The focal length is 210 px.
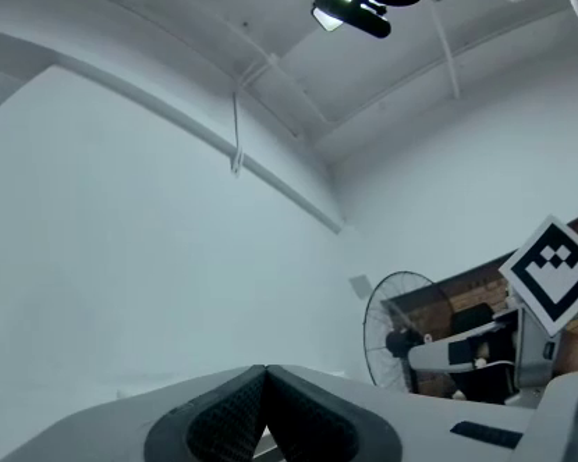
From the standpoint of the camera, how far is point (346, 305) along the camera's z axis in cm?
150.8

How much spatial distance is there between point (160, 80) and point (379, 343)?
1785 mm

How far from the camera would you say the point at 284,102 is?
205.2 centimetres

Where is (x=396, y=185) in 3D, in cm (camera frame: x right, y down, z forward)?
(103.6, -45.2, 198.0)

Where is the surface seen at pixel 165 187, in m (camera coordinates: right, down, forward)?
(-0.460, -0.179, 0.713)

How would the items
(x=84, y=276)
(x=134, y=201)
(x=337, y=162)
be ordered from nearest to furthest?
(x=84, y=276) → (x=134, y=201) → (x=337, y=162)

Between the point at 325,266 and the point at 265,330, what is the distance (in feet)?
2.658

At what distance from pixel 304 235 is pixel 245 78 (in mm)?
1419

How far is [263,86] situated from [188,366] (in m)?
2.256

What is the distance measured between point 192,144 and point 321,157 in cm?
181.2

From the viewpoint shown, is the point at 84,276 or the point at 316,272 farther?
the point at 316,272

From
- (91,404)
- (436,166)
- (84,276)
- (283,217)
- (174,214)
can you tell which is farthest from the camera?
(436,166)

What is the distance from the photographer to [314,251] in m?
1.465

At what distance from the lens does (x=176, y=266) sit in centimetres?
61.0

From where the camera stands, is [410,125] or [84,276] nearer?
[84,276]

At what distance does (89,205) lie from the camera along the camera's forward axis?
1.502 ft

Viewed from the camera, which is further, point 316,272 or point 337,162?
point 337,162

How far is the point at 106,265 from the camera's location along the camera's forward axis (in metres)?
0.435

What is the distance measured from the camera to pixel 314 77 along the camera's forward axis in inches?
74.71

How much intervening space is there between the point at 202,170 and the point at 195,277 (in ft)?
1.738

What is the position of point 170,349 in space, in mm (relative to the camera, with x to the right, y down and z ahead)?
(-326, 328, 466)

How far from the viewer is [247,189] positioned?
1.138 metres

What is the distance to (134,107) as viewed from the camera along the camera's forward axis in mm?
744
